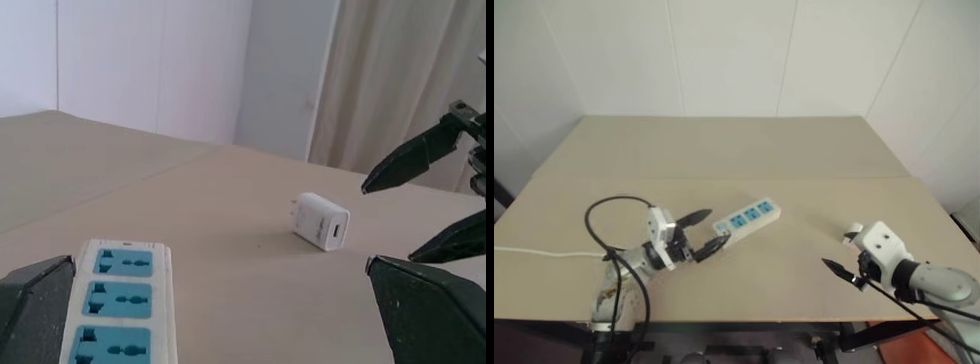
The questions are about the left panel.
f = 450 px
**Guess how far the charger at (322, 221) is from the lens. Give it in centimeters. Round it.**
38 centimeters from the camera.

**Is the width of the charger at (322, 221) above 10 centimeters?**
Nope

